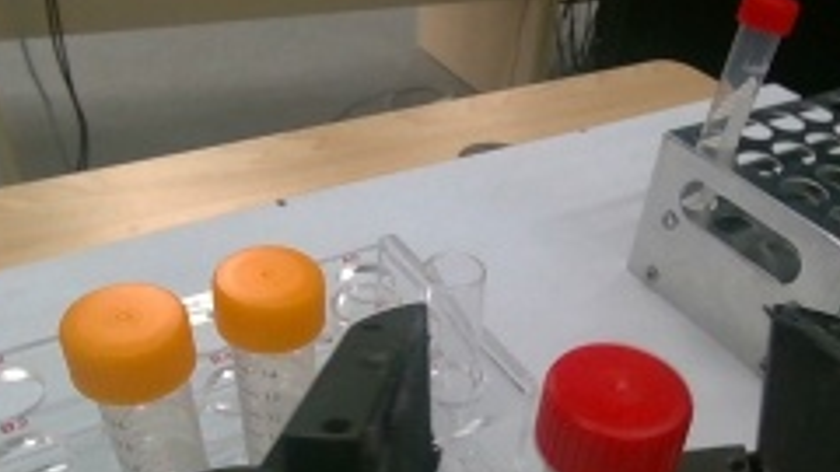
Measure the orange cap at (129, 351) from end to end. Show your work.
Physical size ≈ 2.0 cm
Endpoints: (112, 289), (144, 400)
Apparent size = √((144 − 112)² + (400 − 289)²) = 116 px
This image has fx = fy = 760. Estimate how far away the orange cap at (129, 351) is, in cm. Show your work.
Distance from the camera = focal length × physical size ÷ apparent size = 760 × 2.0 ÷ 116 = 13.1 cm
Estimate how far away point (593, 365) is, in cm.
10.8
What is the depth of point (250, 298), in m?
0.139
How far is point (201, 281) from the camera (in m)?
0.326
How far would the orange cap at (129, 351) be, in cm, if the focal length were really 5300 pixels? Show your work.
Distance from the camera = focal length × physical size ÷ apparent size = 5300 × 2.0 ÷ 116 = 91.4 cm
